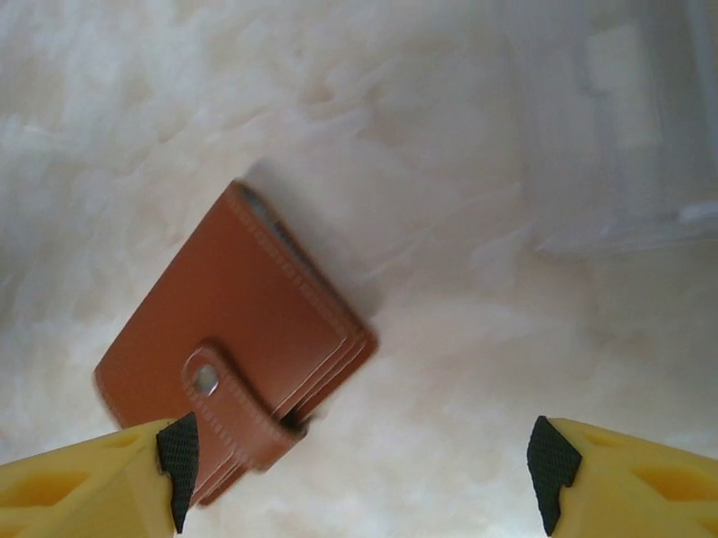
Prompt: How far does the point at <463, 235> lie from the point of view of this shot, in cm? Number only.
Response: 13.2

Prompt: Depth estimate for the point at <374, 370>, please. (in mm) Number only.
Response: 145

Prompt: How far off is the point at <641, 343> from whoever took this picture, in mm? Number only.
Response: 112

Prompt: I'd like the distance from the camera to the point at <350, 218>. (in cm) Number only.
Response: 14.9

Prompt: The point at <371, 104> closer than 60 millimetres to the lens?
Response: No

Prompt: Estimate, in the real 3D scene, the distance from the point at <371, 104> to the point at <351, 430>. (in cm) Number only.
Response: 10.9

